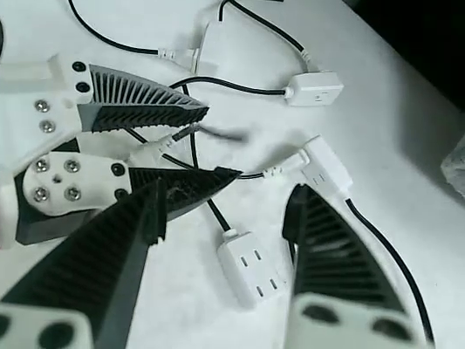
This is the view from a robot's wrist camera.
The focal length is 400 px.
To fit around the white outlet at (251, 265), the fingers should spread 0.034 m.
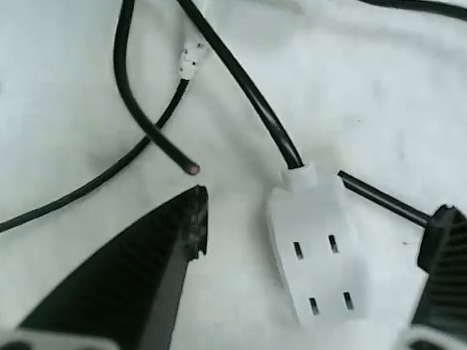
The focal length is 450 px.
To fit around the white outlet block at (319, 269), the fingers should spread 0.031 m.
